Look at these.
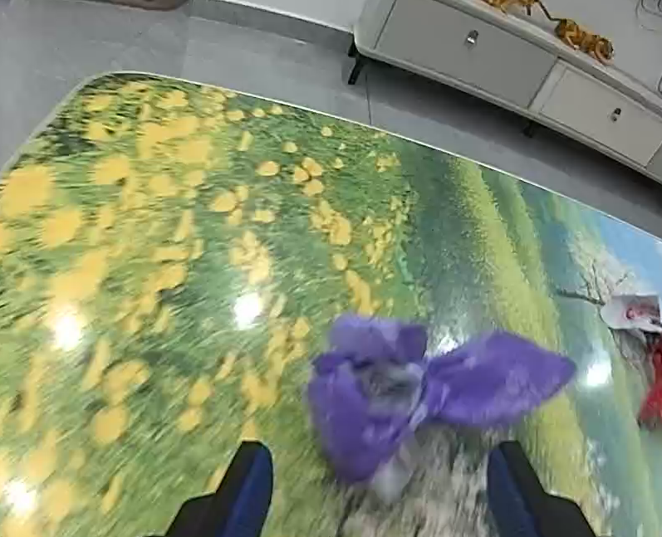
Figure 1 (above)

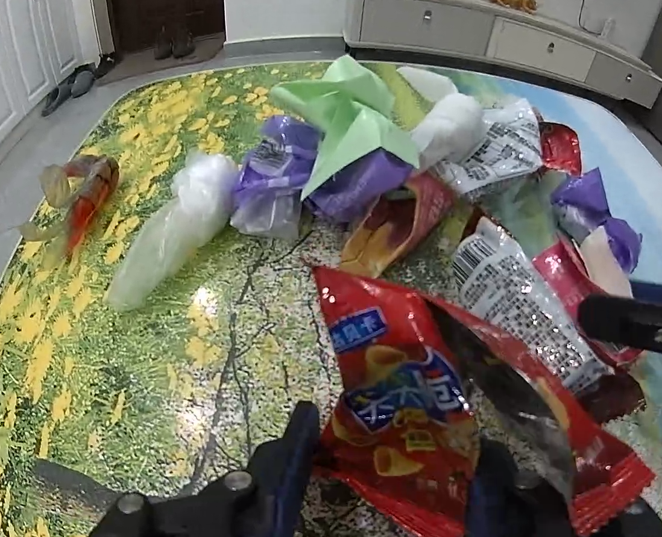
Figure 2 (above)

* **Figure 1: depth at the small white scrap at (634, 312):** 293 millimetres.
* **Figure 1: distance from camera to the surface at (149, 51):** 1434 millimetres.
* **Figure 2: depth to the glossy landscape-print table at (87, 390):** 135 millimetres.
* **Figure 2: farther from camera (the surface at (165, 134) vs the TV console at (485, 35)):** The TV console at (485, 35).
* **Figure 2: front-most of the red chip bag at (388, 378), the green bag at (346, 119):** The red chip bag.
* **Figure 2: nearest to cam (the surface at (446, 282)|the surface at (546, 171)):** The surface at (446, 282).
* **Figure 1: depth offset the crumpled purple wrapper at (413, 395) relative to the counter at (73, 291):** -32 millimetres.
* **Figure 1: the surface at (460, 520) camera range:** 172 millimetres.
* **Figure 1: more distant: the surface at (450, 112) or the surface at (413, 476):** The surface at (450, 112).
